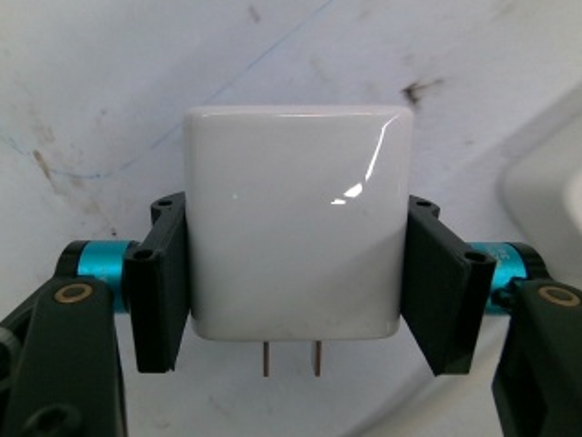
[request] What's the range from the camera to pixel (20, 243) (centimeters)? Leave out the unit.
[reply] 13.0
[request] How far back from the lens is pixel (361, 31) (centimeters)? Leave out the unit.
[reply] 13.2
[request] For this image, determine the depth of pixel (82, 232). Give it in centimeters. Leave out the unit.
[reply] 13.1
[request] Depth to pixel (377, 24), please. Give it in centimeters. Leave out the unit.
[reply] 13.2
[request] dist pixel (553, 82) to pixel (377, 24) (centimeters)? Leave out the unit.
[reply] 6.2
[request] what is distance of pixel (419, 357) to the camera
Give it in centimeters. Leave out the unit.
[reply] 14.8
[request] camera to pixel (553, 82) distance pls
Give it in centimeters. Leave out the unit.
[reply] 14.0
